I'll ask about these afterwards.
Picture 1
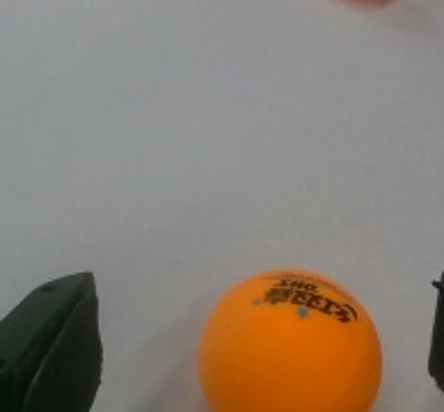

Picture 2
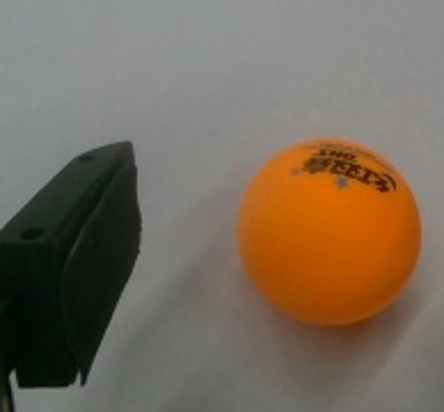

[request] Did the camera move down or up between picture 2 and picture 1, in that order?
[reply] up
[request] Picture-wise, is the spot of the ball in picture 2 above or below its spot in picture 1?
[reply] above
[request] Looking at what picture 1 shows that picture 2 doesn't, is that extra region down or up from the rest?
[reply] up
